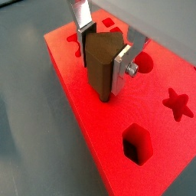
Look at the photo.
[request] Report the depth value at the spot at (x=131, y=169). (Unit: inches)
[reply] 4.8
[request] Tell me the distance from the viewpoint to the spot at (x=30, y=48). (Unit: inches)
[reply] 10.3
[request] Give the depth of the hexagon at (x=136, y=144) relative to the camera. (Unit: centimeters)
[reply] 17.2
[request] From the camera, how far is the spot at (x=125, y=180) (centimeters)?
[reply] 11.8
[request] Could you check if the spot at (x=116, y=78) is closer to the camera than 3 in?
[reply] no
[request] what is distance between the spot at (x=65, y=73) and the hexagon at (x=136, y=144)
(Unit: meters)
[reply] 0.128
